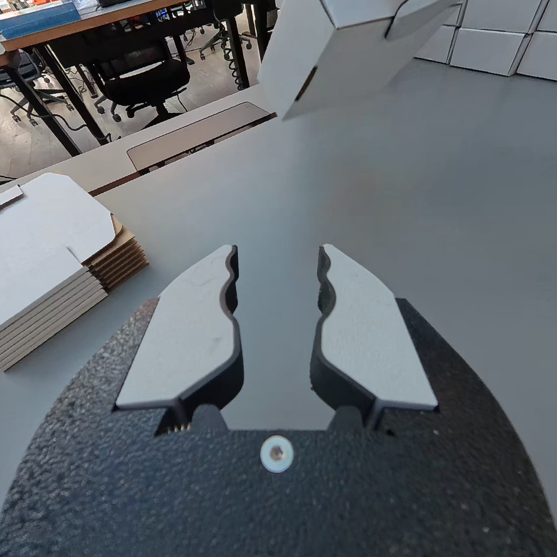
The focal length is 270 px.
Ranking the grey table at (409, 227) and the spot at pixel (530, 85) by depth, the farther comes out as the spot at pixel (530, 85).
The photo places the spot at pixel (151, 226) at a depth of thirty-four centimetres.
From where the picture was taken, the spot at pixel (501, 338) is about twenty centimetres away.
The spot at pixel (511, 335) has a depth from the camera of twenty centimetres.
The camera sees the spot at pixel (456, 338) at a depth of twenty centimetres.
In camera coordinates, the spot at pixel (407, 294) has a depth of twenty-three centimetres.
